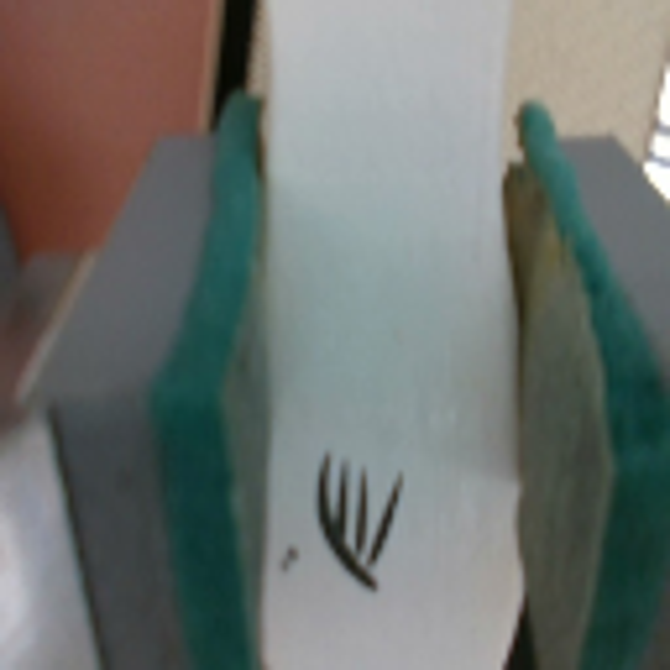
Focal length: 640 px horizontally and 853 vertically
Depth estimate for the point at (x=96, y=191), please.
about 22.0 cm

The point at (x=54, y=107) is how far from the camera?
about 21.4 cm

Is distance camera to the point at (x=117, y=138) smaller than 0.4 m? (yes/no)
yes

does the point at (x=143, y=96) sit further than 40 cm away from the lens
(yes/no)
no

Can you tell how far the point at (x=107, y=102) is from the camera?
about 21.5 cm

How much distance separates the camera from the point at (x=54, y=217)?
about 22.1 cm

